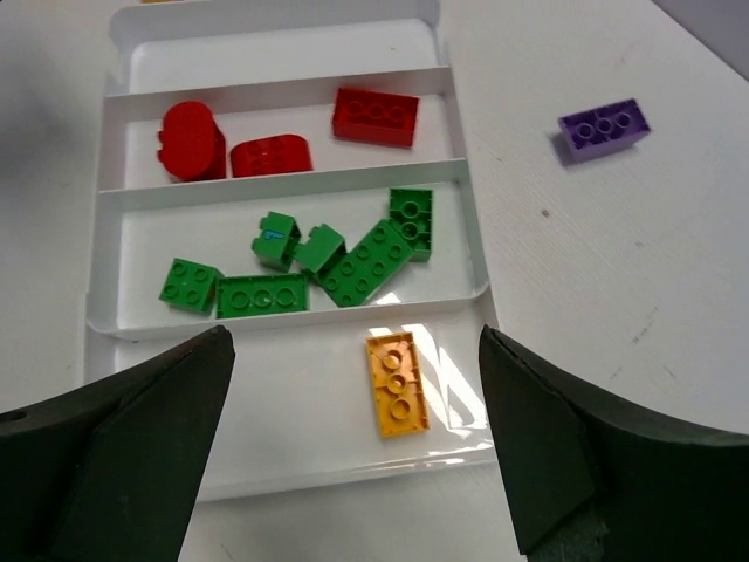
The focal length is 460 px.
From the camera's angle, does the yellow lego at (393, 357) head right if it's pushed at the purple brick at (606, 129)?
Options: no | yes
yes
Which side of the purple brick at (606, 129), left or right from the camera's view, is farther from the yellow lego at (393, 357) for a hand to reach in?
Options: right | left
right
